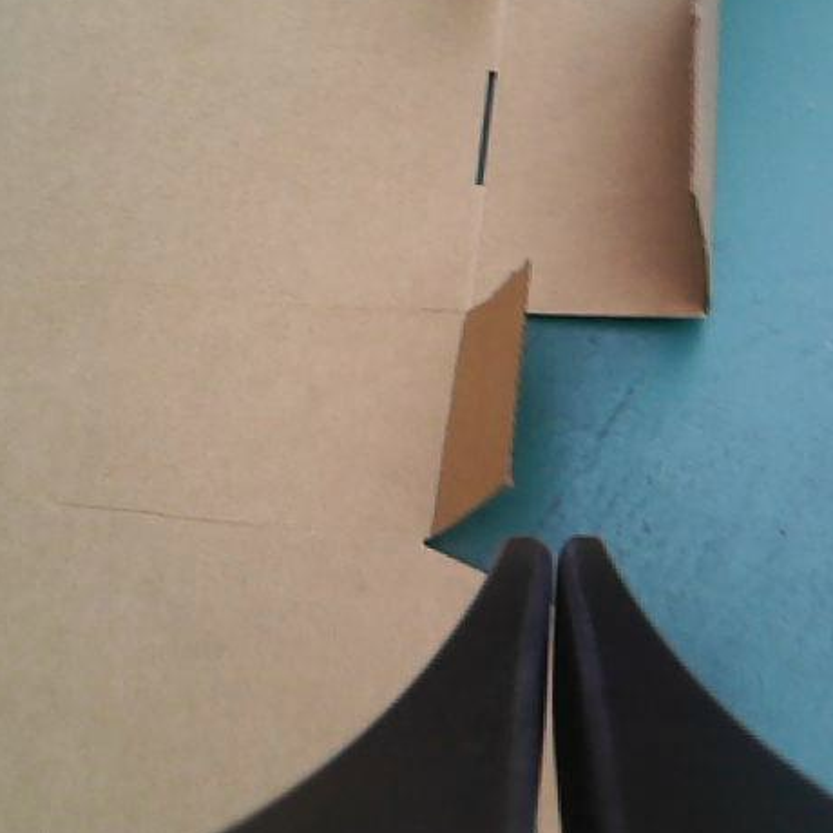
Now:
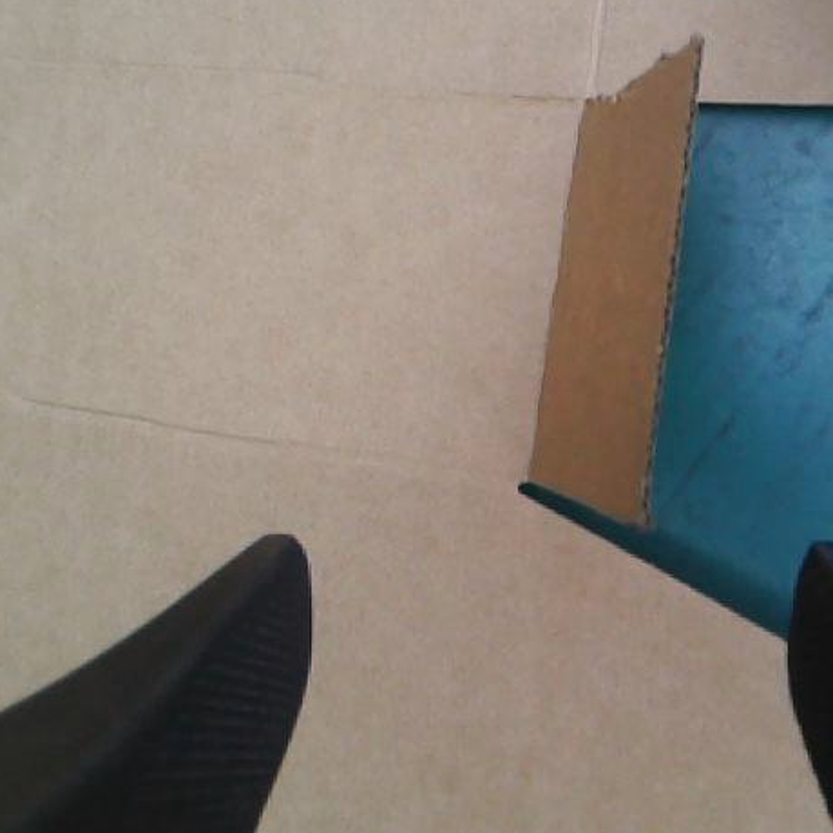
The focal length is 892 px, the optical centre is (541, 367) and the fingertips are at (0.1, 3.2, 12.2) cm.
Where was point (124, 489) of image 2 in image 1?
[128, 564]
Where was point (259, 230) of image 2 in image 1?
[248, 387]
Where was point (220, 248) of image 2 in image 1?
[218, 399]
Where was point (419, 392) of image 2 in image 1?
[356, 484]
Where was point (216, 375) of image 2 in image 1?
[209, 481]
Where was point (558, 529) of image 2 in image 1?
[449, 567]
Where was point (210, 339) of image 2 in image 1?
[207, 457]
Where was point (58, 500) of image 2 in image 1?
[73, 575]
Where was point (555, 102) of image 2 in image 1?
[447, 312]
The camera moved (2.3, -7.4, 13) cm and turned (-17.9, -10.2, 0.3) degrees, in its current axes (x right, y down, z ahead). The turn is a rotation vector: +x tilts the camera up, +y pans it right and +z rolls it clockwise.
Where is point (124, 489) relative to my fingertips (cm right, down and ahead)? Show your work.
In image 1: (128, 564)
Lens distortion: small
With the camera's turn undone = (128, 564) rotated by (17.9, 10.2, -0.3) degrees = (315, 280)
Parallax in y = 280 − 489 = -209 px
Pixels from centre = 280 − 367 = -87 px
Depth = (focal length × move down − pixels from centre × move ahead) ÷ parallax = (892 × (-7.4) − (-87) × 13) ÷ (-209) = (-6600.8 − (-1131)) ÷ (-209) = -5469.8 ÷ (-209) = 26.2 cm
Right of the camera = (x − centre x) × depth ÷ focal length = (124 − 541) × 26.2 ÷ 892 = -12.2 cm
Down from the camera = (y − centre y) × depth ÷ focal length = (489 − 367) × 26.2 ÷ 892 = 3.6 cm
Offset = (right, down, depth) − fingertips = (-12.2, 3.6, 26.2) − (0.1, 3.2, 12.2) = (-12.3, 0.4, 14.0) cm
If I closed now, would that point be between the fingertips? no
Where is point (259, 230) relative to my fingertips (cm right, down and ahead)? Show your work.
In image 1: (248, 387)
Lens distortion: small
With the camera's turn undone = (248, 387) rotated by (17.9, 10.2, -0.3) degrees = (408, 106)
Parallax in x = 408 − 259 = 149 px
Pixels from centre = 408 − 541 = -133 px
Depth = (focal length × move right − pixels from centre × move ahead) ÷ parallax = (892 × 2.3 − (-133) × 13) ÷ 149 = (2051.6 − (-1729)) ÷ 149 = 3780.6 ÷ 149 = 25.4 cm
Right of the camera = (x − centre x) × depth ÷ focal length = (259 − 541) × 25.4 ÷ 892 = -8.0 cm
Down from the camera = (y − centre y) × depth ÷ focal length = (230 − 367) × 25.4 ÷ 892 = -3.9 cm
Offset = (right, down, depth) − fingertips = (-8.0, -3.9, 25.4) − (0.1, 3.2, 12.2) = (-8.1, -7.1, 13.2) cm
If I closed now, would that point be between the fingertips? no
